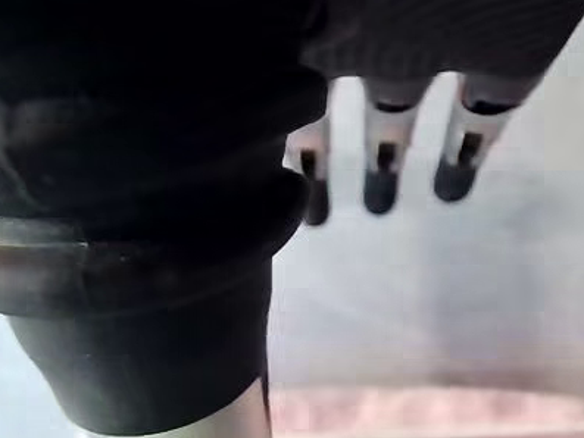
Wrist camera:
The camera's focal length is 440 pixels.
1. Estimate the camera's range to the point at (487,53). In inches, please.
approx. 3.3 in
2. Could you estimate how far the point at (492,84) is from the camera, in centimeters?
approx. 10.1 cm
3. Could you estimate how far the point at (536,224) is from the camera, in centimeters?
approx. 27.3 cm
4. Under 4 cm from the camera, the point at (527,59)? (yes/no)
no
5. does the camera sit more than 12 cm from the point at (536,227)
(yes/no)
yes
